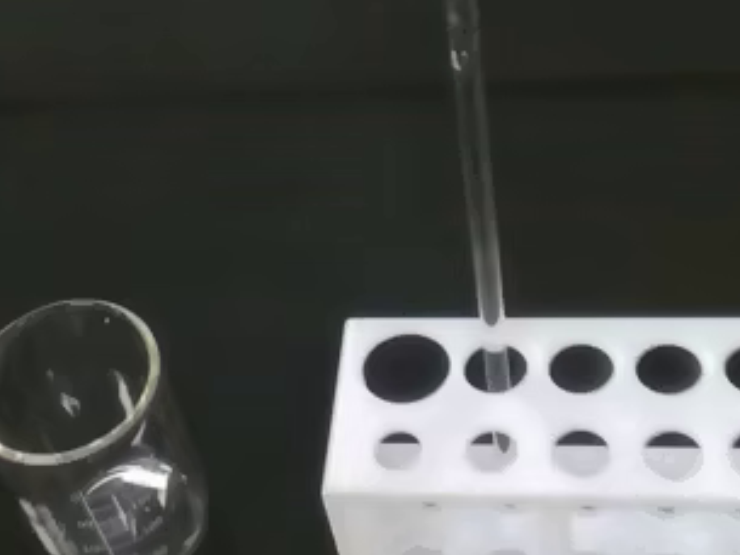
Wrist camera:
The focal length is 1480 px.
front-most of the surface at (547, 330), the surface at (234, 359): surface at (547, 330)
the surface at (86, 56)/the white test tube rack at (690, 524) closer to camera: white test tube rack at (690, 524)
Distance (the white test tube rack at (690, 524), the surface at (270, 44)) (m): 0.37
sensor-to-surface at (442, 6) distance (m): 0.76
